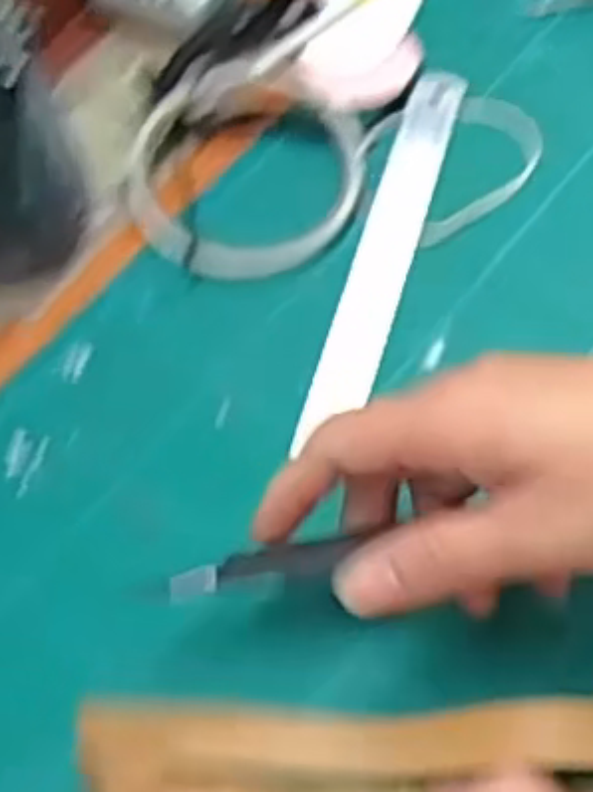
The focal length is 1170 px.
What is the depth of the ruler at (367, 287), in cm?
43.5
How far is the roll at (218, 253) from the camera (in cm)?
44.8
